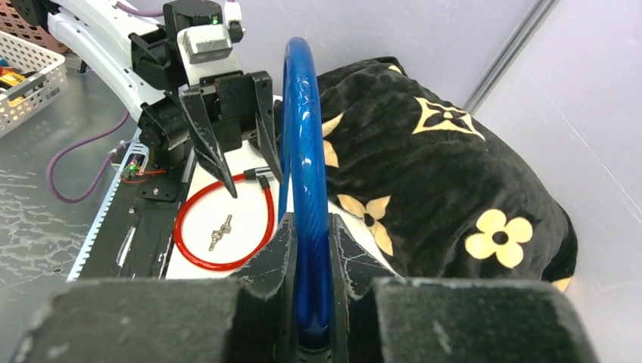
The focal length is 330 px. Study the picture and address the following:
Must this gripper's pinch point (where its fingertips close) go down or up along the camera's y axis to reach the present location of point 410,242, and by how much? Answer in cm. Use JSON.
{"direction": "down", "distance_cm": 8.8}

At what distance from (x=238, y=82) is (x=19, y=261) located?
438mm

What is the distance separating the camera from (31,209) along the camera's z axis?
1.748ft

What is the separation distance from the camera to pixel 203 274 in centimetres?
53.6

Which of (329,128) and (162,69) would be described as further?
(329,128)

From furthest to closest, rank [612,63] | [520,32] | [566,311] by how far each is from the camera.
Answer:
1. [520,32]
2. [612,63]
3. [566,311]

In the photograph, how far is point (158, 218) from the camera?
0.58 metres

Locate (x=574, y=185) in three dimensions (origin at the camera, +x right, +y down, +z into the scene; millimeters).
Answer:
(505, 6, 643)

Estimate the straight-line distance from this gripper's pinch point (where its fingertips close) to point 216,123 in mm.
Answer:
275

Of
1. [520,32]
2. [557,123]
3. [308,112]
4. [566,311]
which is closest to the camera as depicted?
[566,311]

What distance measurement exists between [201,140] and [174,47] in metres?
0.13

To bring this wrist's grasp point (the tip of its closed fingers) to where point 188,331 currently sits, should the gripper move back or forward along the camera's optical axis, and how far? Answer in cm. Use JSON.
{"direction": "back", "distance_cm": 11.3}

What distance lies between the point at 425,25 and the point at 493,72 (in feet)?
0.80

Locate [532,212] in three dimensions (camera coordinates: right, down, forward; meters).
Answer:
(0.350, 0.050, 0.533)

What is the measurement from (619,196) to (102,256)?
0.87 m

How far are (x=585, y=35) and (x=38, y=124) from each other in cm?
110.3

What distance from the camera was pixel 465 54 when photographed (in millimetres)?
842

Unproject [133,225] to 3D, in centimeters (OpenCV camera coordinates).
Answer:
(-31.7, 7.4, 55.6)

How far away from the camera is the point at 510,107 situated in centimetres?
82.4

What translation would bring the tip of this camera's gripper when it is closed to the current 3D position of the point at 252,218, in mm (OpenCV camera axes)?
(-126, 52, 474)

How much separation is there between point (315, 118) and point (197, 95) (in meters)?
0.27

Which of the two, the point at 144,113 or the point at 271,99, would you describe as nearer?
the point at 271,99

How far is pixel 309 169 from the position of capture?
11.2 cm

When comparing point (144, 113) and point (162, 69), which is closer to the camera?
point (162, 69)

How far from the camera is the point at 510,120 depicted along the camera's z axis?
820mm

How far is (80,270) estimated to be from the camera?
0.49 metres

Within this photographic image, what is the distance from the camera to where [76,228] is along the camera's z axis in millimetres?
530
